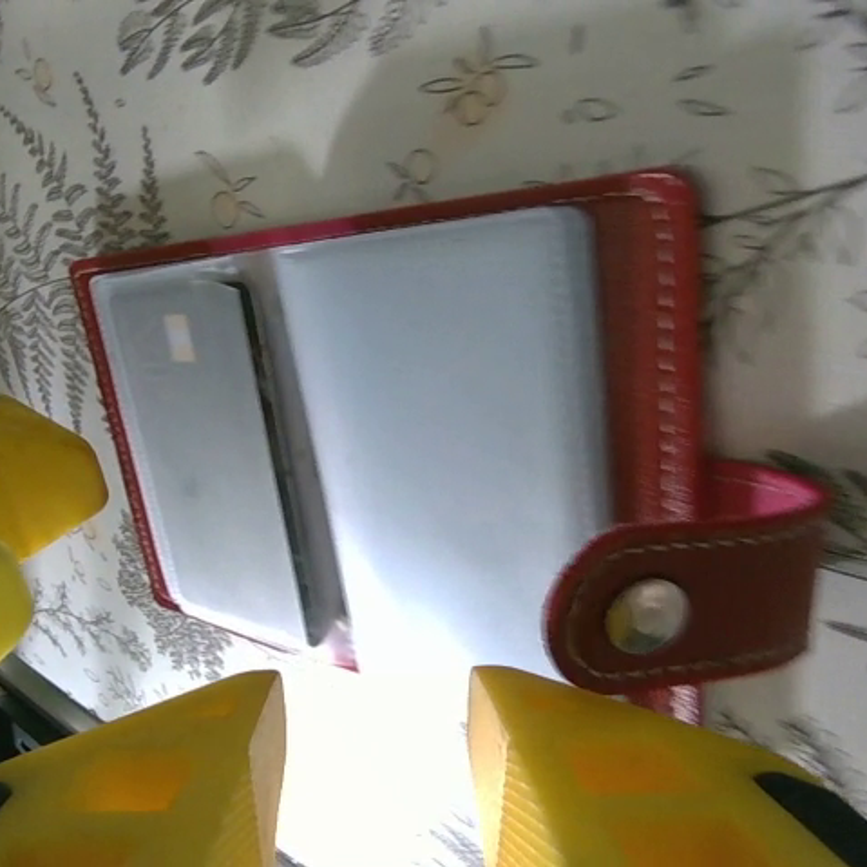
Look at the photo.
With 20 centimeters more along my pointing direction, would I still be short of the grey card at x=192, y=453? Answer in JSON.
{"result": false}
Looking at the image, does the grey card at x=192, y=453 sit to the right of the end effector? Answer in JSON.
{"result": false}
